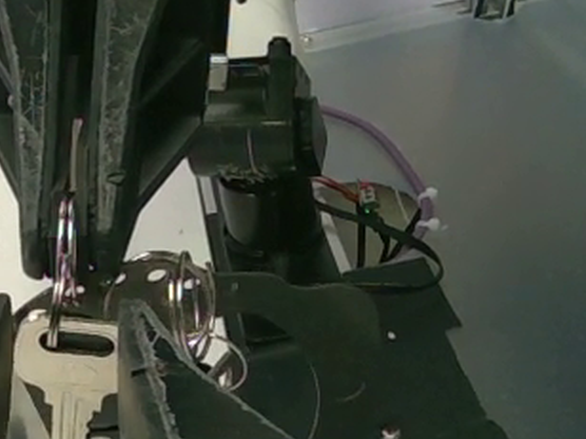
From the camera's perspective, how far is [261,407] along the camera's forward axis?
492 millimetres

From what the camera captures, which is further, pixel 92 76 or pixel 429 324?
pixel 429 324

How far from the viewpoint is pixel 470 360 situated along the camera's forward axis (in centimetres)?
51.1

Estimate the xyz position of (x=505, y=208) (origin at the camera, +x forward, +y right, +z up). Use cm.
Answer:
(61.3, 13.9, 0.8)

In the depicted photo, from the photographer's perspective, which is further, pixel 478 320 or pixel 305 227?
pixel 305 227

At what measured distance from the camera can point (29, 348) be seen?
0.154 m

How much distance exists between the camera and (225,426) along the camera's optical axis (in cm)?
8.7

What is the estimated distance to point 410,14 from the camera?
84.9 cm

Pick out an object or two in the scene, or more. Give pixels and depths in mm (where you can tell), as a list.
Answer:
- keys (65, 419): 160 mm
- keyring (65, 240)

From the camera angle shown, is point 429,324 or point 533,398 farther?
point 429,324

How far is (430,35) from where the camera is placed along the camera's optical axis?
817 mm

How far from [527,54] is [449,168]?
174mm

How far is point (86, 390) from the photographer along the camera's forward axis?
16.0 cm

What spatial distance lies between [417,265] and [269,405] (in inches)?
5.71

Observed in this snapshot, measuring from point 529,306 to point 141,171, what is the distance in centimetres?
39.6

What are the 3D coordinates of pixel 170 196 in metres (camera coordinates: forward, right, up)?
(0.666, -0.100, 0.018)

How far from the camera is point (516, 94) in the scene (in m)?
0.725

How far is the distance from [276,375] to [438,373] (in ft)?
0.299
